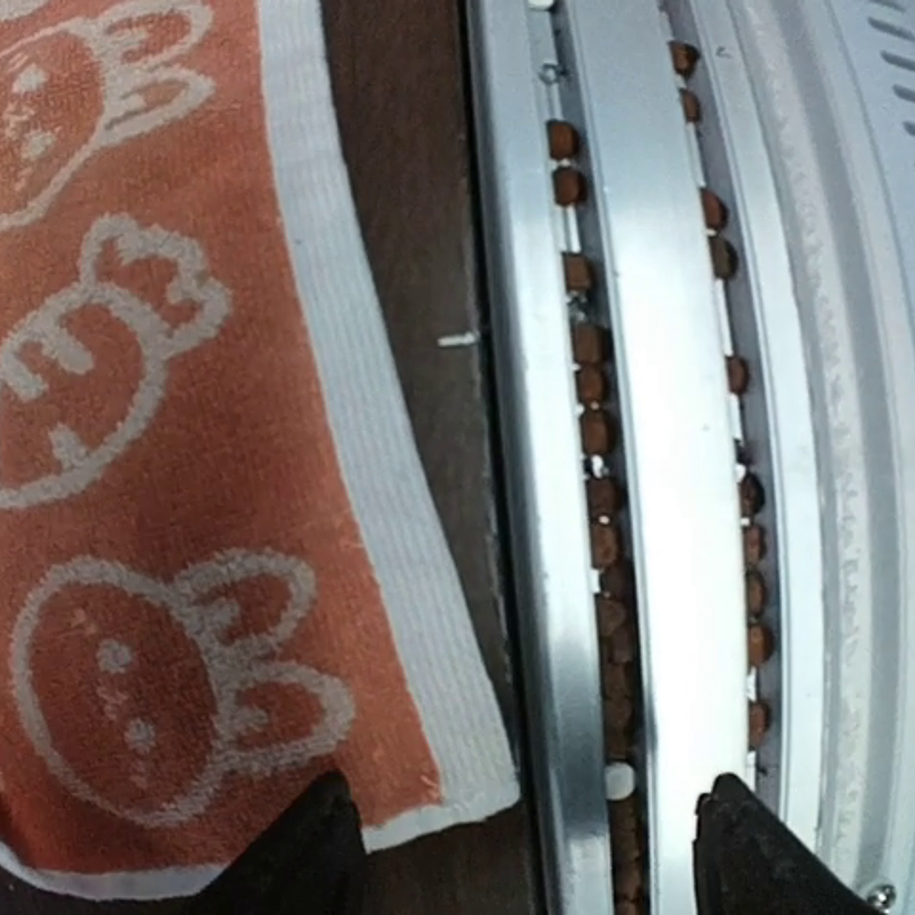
### From the wrist camera view, how far is the orange towel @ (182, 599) from the fingertips?
A. 6.8 cm
B. 3.4 cm
A. 6.8 cm

